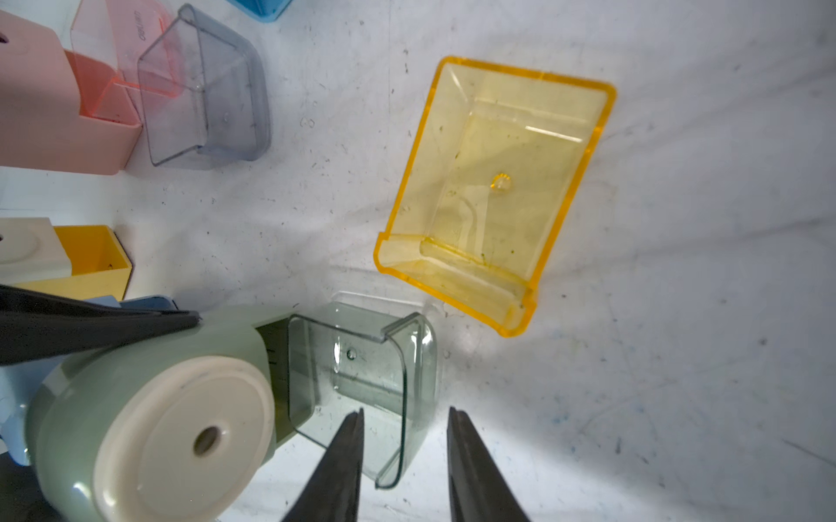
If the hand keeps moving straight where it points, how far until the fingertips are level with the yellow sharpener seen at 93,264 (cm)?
12.5 cm.
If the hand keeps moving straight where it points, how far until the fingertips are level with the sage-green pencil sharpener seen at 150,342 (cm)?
1.9 cm.
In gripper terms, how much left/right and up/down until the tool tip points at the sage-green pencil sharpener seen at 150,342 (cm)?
Left 9.3 cm, up 1.6 cm.
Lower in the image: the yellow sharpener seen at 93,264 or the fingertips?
The fingertips.
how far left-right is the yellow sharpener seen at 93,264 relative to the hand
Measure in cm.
Left 22.9 cm.
